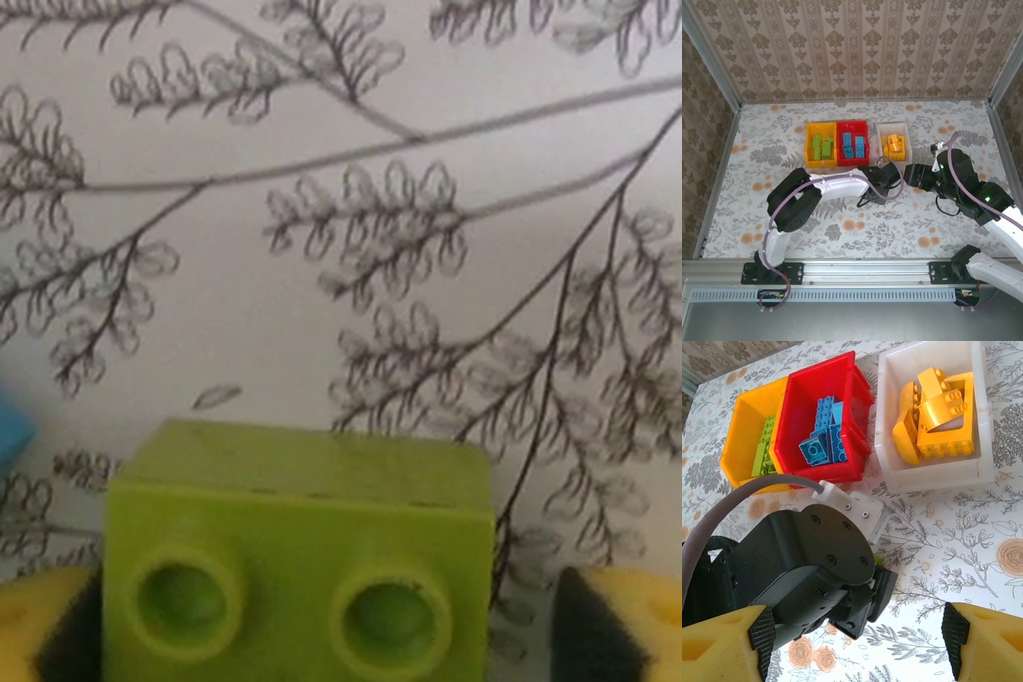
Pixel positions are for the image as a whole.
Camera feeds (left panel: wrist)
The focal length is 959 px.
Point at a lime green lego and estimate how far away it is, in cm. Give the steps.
Pixel: (295, 659)
Edges: (103, 631), (486, 634)
Apparent span = √((486 − 103)² + (634 − 631)²) = 383 px
Physical span ≈ 3.2 cm
Distance from the camera = focal length × physical span ÷ apparent span = 959 × 3.2 ÷ 383 = 8.0 cm
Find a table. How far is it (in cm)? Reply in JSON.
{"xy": [511, 32], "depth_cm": 8.9}
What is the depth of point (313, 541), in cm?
7.8
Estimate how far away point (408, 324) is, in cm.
9.3
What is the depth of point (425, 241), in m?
0.09
